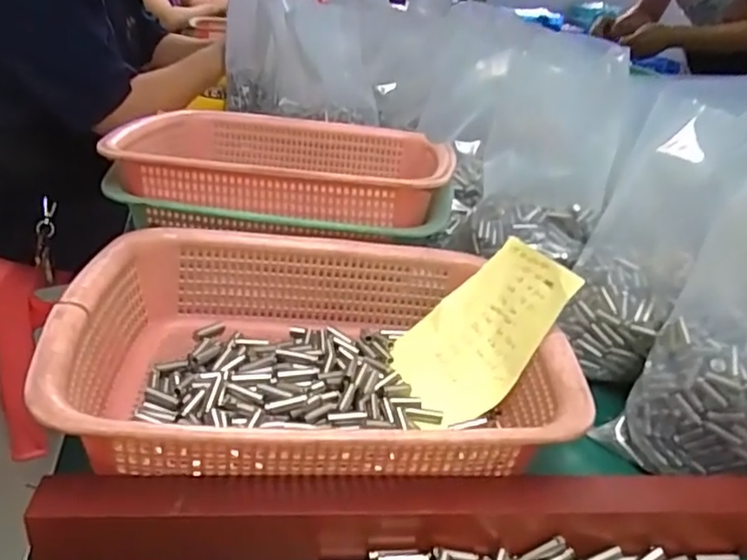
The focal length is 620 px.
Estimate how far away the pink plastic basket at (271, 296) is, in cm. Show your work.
Opposite edges: (24, 381), (586, 378)
Actual span ≈ 36.5 cm
Span in pixels = √((586 - 24)² + (381 - 378)²) = 562 px
Distance = focal length × actual span / span in pixels = 620 × 36.5 / 562 = 40.3 cm
